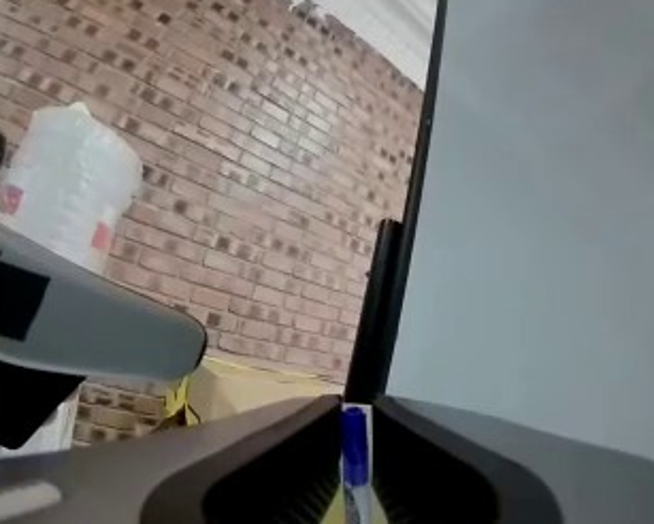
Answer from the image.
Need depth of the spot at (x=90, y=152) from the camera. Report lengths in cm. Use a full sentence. The spot at (x=90, y=152) has a depth from the camera of 56.3 cm.
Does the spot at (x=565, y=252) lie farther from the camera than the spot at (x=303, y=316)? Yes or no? no
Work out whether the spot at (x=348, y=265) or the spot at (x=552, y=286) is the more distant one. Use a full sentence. When the spot at (x=348, y=265) and the spot at (x=552, y=286) are compared by camera distance, the farther is the spot at (x=348, y=265).
